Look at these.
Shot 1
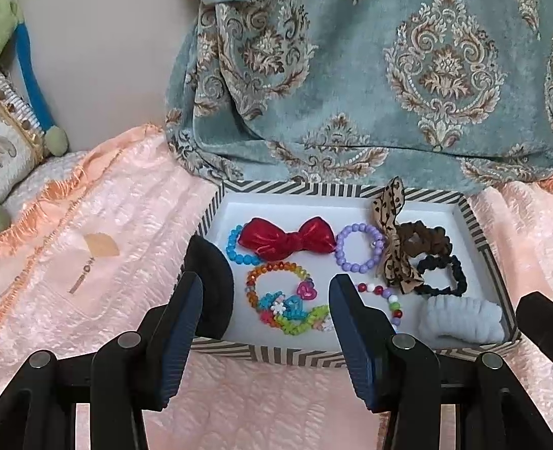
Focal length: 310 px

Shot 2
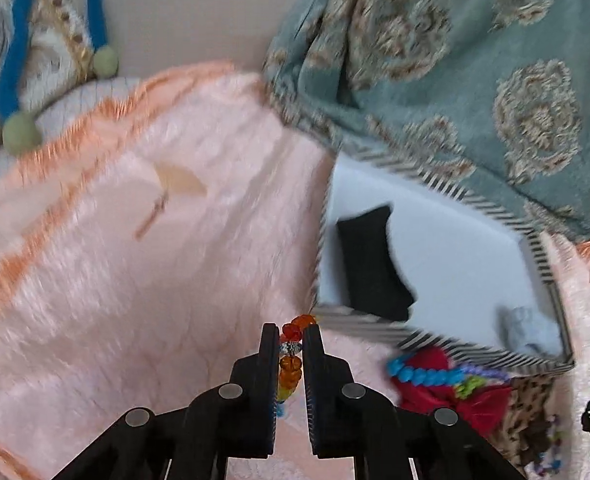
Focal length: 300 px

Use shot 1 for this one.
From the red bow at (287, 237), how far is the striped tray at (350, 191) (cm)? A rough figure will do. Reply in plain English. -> The distance separating the red bow at (287, 237) and the striped tray at (350, 191) is roughly 11 cm.
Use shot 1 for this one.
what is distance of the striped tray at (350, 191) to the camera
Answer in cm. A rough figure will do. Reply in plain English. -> From where the picture was taken, the striped tray at (350, 191) is about 39 cm away.
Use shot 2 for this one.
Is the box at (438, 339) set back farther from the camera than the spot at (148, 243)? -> Nope
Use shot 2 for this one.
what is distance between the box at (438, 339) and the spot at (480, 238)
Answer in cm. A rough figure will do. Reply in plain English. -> Between the box at (438, 339) and the spot at (480, 238), the distance is 22 cm.
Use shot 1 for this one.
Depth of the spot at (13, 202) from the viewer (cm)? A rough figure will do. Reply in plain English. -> Measured from the camera, the spot at (13, 202) is 48 cm away.
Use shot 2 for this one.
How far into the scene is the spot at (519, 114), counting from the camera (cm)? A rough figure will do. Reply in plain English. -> The spot at (519, 114) has a depth from the camera of 38 cm.
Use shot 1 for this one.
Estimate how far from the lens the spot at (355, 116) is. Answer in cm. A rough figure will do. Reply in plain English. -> In camera coordinates, the spot at (355, 116) has a depth of 46 cm.
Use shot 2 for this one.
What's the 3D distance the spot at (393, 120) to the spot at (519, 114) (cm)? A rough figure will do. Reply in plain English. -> Measured point to point, the spot at (393, 120) and the spot at (519, 114) are 24 cm apart.
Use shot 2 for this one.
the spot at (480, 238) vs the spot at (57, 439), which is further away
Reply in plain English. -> Of the spot at (480, 238) and the spot at (57, 439), the more remote from the camera is the spot at (480, 238).
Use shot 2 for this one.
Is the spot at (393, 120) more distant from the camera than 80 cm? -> Nope
